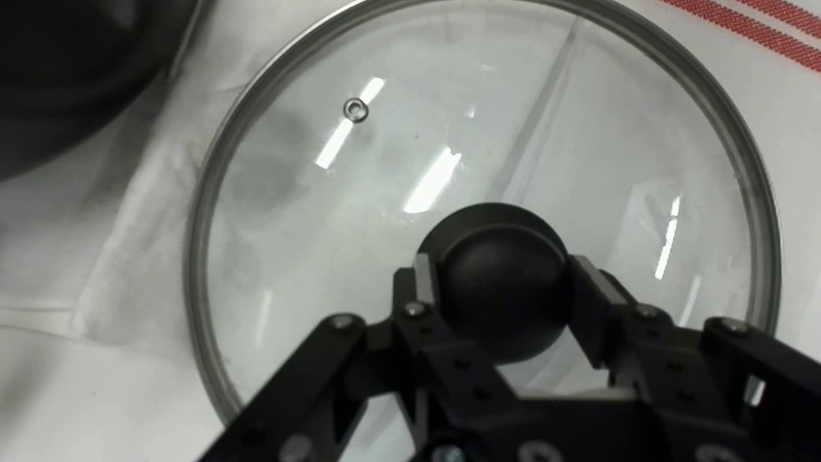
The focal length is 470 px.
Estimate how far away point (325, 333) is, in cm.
11.3
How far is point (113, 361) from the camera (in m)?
0.214
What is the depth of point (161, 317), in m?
0.214
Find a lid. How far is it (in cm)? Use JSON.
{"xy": [437, 106], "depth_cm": 21.3}
